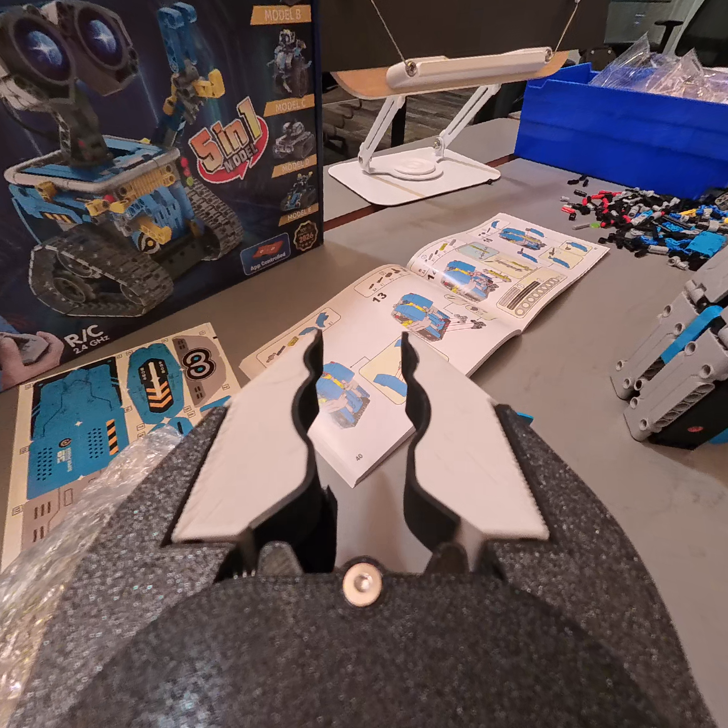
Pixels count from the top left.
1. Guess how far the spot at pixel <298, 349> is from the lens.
Approx. 119 mm
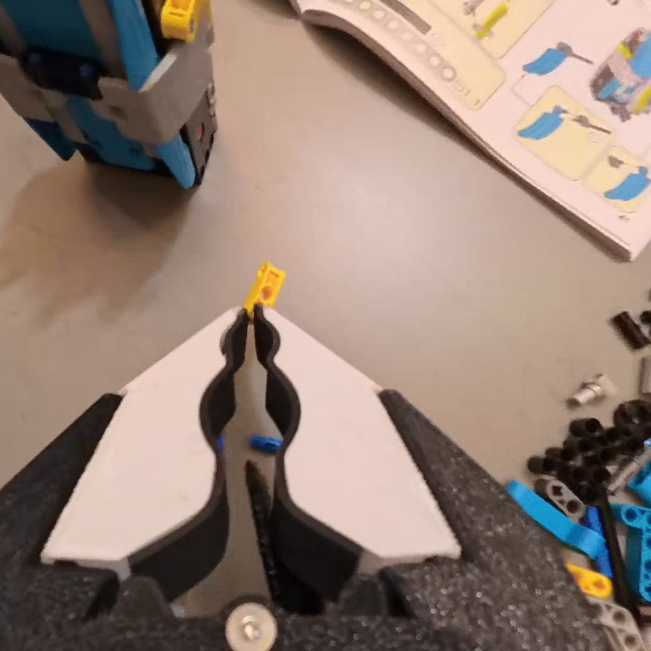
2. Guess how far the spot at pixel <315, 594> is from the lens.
Approx. 158 mm
